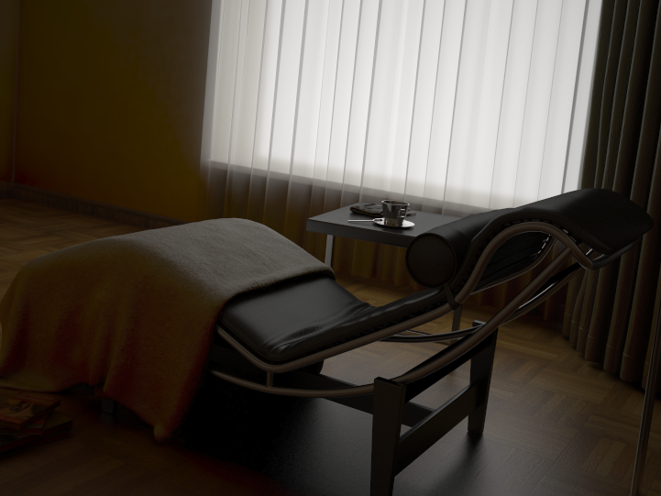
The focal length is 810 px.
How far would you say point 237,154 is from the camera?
4341 mm

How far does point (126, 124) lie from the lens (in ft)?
16.1

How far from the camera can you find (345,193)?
402 centimetres

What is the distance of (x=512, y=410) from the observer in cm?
268

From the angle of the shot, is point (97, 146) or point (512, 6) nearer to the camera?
point (512, 6)

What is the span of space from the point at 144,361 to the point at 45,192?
340cm

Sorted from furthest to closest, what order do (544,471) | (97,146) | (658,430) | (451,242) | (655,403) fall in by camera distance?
(97,146) → (655,403) → (658,430) → (544,471) → (451,242)

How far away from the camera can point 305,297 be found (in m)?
2.45

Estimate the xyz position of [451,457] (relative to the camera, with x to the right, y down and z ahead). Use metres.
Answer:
(0.34, 0.59, 2.32)

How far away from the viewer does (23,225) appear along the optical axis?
186 inches

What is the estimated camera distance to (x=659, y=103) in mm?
2834

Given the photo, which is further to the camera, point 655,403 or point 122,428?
point 655,403

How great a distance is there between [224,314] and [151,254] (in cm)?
28

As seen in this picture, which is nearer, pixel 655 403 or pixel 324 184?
pixel 655 403

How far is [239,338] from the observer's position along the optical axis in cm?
217

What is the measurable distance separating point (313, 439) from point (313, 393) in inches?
14.2

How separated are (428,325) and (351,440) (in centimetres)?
121

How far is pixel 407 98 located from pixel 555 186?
0.82 m

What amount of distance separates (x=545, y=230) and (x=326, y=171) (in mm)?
2510

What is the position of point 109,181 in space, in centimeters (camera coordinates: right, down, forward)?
(-136, -42, 504)

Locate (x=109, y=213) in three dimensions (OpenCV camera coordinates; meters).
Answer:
(-1.37, -0.22, 5.07)

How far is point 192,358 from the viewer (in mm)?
2187

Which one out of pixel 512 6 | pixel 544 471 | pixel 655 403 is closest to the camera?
pixel 544 471
